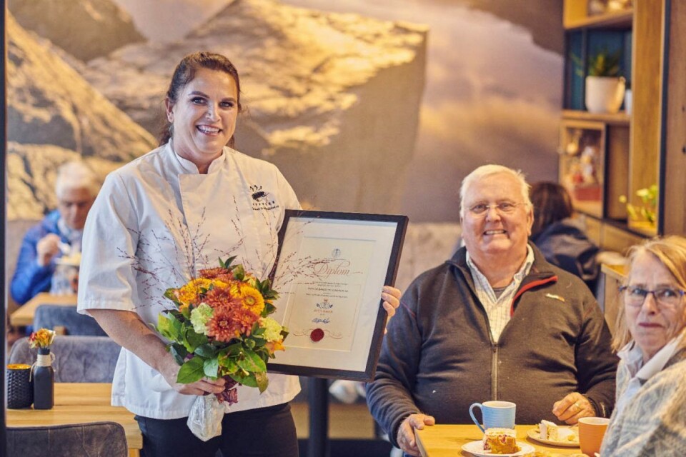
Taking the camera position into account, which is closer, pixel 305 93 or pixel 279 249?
pixel 279 249

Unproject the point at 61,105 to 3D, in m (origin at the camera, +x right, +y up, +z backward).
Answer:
(-1.75, 0.77, -5.70)

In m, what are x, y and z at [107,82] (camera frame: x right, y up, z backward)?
(-1.47, 0.91, -5.73)

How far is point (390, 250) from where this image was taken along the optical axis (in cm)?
251

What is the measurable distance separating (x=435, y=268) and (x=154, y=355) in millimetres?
1100

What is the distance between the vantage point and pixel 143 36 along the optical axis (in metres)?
5.74

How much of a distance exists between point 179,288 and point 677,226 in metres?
1.76

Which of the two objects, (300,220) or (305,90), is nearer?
(300,220)

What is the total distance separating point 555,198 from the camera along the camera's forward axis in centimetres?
477

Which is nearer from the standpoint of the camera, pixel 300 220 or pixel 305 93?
pixel 300 220

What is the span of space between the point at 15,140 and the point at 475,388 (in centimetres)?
393

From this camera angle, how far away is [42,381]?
2.82 m

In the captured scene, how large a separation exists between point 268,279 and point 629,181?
3.00m

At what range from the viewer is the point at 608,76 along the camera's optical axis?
525cm

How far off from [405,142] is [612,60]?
1384 millimetres

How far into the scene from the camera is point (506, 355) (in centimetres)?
277

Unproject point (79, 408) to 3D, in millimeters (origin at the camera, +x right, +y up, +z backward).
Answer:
(-821, -563, -2855)

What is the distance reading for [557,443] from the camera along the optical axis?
2285 millimetres

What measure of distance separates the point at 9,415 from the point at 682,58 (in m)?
2.41

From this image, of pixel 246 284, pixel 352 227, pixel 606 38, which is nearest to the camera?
pixel 246 284

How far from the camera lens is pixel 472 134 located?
5.92 m

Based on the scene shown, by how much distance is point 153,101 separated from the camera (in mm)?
5781

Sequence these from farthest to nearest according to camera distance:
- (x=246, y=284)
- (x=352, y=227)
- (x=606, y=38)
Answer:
1. (x=606, y=38)
2. (x=352, y=227)
3. (x=246, y=284)
